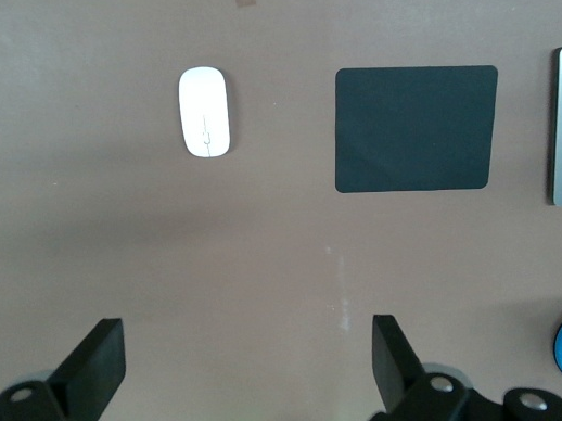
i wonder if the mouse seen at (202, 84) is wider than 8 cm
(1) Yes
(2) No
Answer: 2
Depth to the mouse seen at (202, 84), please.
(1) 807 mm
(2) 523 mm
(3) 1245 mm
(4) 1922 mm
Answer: 2
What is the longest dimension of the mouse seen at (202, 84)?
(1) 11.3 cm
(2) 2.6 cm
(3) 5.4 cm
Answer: 1
